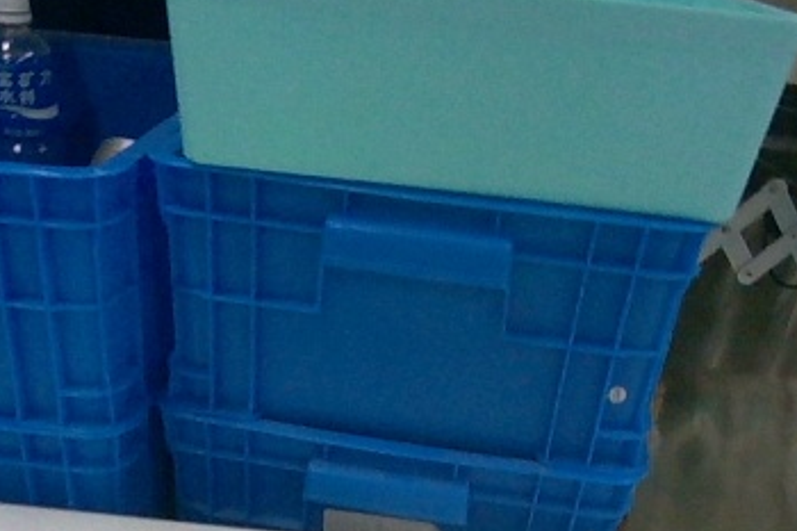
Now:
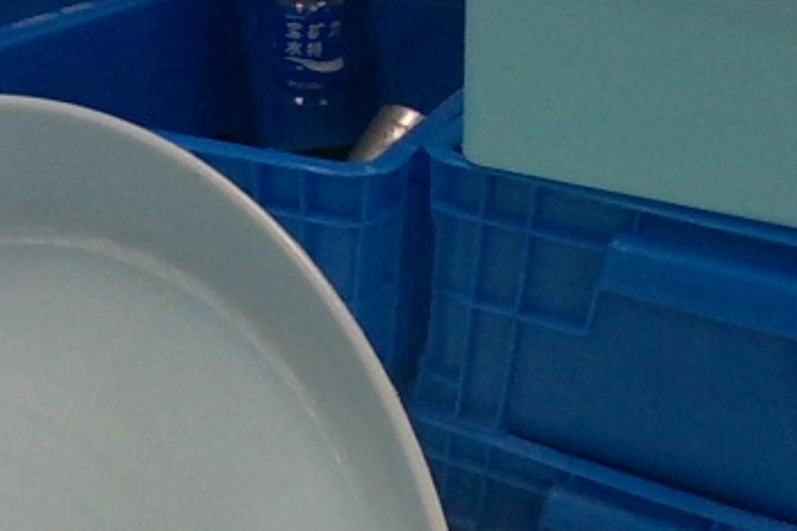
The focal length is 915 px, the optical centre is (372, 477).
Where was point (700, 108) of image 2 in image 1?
[381, 97]
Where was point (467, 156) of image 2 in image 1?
[189, 156]
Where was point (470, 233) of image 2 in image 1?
[200, 229]
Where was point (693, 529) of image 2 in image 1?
[439, 477]
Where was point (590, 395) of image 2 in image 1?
[331, 367]
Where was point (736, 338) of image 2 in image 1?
[445, 297]
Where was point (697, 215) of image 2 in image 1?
[395, 191]
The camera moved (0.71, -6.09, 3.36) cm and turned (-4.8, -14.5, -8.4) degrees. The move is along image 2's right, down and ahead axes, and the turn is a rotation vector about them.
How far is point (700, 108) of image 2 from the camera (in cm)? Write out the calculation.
In image 1: (381, 97)
Lens distortion: small
With the camera's turn undone = (381, 97) rotated by (4.8, 14.5, 8.4) degrees = (690, 8)
Shift in y = 8 − 108 = -100 px
Pixels from centre = 8 − 477 = -469 px
Depth = (focal length × move down − pixels from centre × move ahead) ÷ shift = (915 × (-6.09) − (-469) × 3.36) ÷ (-100) = (-5572.35 − (-1575.84)) ÷ (-100) = -3996.51 ÷ (-100) = 40.0 cm
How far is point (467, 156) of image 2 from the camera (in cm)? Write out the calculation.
In image 1: (189, 156)
Lens distortion: small
With the camera's turn undone = (189, 156) rotated by (4.8, 14.5, 8.4) degrees = (476, 64)
Shift in y = 64 − 156 = -92 px
Pixels from centre = 64 − 477 = -413 px
Depth = (focal length × move down − pixels from centre × move ahead) ÷ shift = (915 × (-6.09) − (-413) × 3.36) ÷ (-92) = (-5572.35 − (-1387.68)) ÷ (-92) = -4184.67 ÷ (-92) = 45.5 cm
